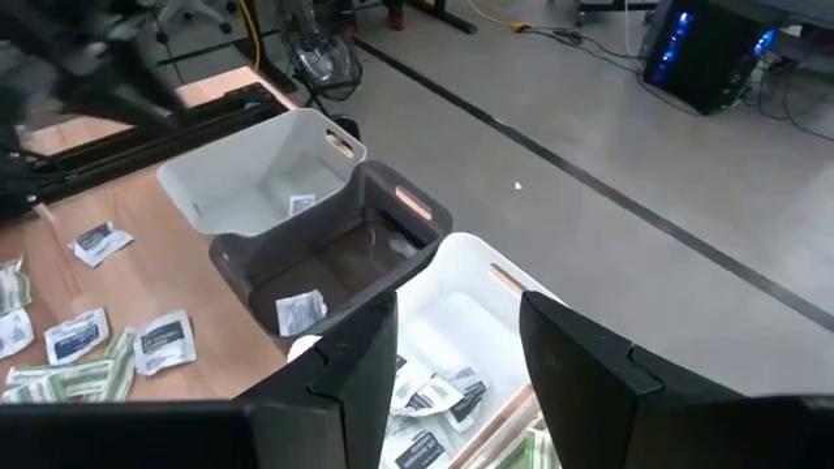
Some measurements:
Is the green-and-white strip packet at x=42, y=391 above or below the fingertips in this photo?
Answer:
Below
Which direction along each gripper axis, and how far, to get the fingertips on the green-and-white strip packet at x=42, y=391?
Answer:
33.2 cm left, 19.0 cm down and 18.5 cm forward
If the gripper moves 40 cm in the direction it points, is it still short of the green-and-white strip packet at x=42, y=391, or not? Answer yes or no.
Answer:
No
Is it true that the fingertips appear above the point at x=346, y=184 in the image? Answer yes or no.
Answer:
No
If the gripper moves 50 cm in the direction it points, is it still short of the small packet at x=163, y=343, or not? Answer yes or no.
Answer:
No
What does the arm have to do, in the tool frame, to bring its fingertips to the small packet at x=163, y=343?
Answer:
25.4 cm left, 17.4 cm down and 23.0 cm forward
